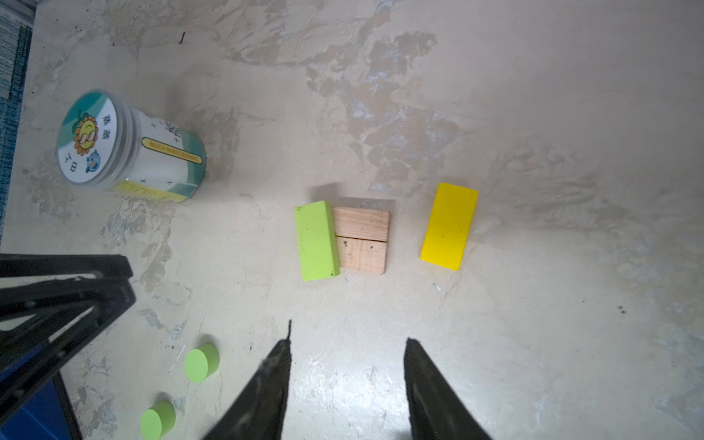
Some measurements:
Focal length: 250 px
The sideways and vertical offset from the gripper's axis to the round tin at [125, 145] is 18.3 cm left and 4.4 cm up.
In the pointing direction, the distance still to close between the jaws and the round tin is 15.1 cm.
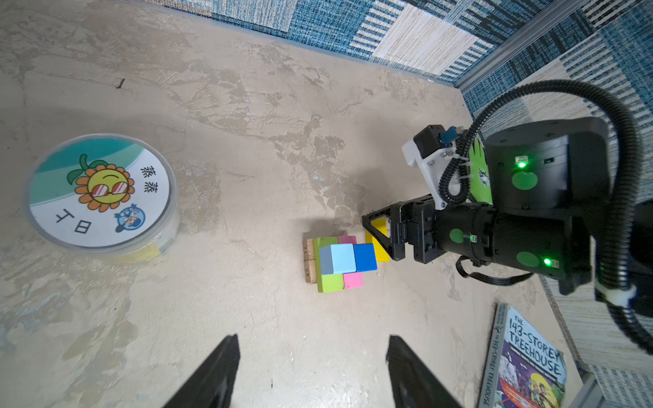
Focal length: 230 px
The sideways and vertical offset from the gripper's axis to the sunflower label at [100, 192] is 14.5 cm left and 2.0 cm up.
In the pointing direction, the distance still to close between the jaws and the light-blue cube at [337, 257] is 13.6 cm.
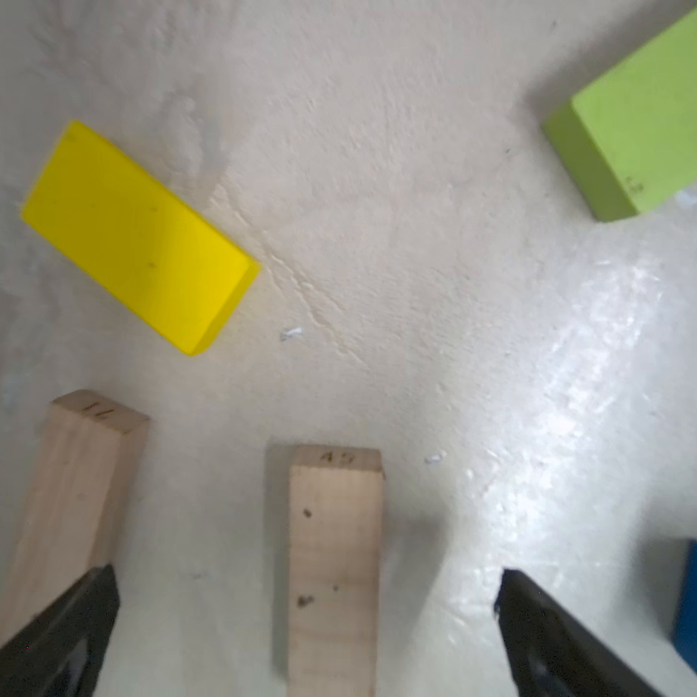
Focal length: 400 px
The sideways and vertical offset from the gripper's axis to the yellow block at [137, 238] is 4.3 cm left and 6.0 cm up.
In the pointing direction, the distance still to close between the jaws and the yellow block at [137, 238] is 4.3 cm.
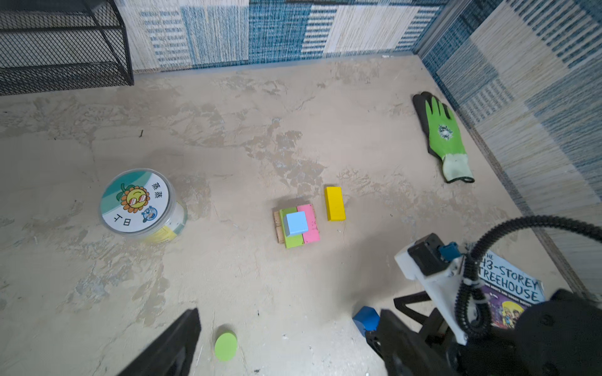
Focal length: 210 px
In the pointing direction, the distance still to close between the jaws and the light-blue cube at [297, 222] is 20.2 cm.
